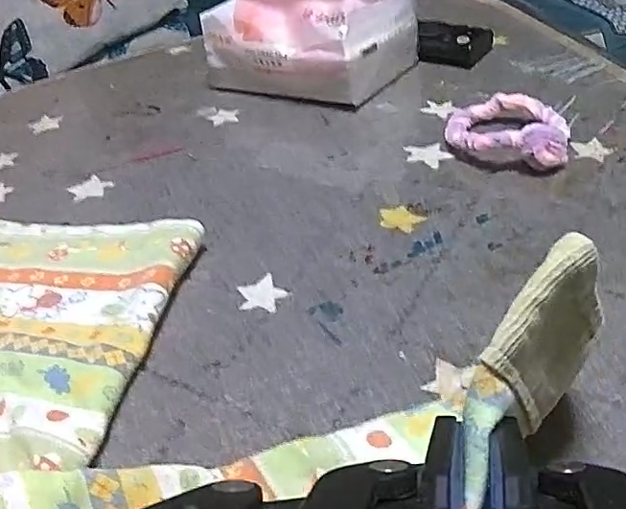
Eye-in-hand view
depth to the surface at (328, 405):
24.7 centimeters
the surface at (16, 79) or the surface at (320, 250) farther away:
The surface at (16, 79)
depth gap the surface at (540, 4) vs the surface at (157, 103):
103.4 centimeters
3D dist the surface at (317, 123) to the surface at (320, 250):
12.6 centimeters
estimated 3D distance, the surface at (301, 90) to the surface at (328, 405):
24.7 centimeters
